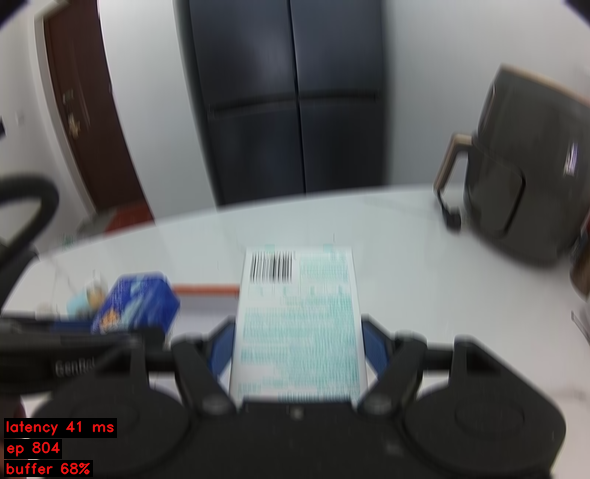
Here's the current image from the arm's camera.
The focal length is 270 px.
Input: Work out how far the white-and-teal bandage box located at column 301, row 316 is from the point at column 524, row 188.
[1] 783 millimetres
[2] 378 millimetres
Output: 2
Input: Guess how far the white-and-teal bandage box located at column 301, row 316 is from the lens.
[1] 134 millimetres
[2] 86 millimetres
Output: 1
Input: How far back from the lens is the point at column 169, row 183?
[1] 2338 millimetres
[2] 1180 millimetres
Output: 2
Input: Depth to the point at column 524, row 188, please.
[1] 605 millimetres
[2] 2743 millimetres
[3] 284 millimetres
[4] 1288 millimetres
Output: 3
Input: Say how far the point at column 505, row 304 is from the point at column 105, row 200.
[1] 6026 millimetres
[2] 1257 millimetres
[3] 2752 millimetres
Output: 3
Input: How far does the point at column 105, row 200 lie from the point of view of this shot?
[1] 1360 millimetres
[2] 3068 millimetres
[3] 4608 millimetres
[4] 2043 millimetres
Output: 4
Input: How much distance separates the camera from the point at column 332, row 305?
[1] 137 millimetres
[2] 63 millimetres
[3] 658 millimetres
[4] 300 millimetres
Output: 1
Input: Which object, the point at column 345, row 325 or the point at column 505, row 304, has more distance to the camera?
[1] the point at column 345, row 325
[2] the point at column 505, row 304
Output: 2
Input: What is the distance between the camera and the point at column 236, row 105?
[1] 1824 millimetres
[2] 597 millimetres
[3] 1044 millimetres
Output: 3
